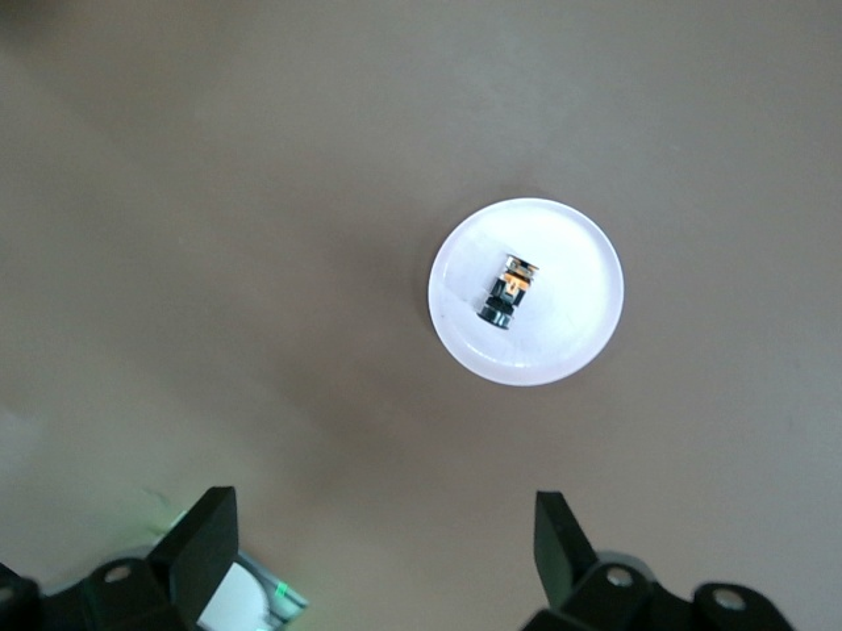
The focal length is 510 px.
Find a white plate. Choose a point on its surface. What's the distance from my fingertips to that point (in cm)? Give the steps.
Where the fingertips would meet: at (390, 502), depth ~ 16.4 cm
White plate: at (566, 318), depth ~ 50.8 cm
Forward = object depth - fingertip depth = 50.8 - 16.4 = 34.4 cm
Right of the fingertips ~ 15.2 cm
Down from the fingertips ~ -5.9 cm
Total distance = sqrt(forward**2 + right**2 + down**2) = sqrt(34.4**2 + 15.2**2 + (-5.9)**2) = 38.1 cm
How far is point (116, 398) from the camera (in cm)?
59.2
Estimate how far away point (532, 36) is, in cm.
44.5
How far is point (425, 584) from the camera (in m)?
0.619
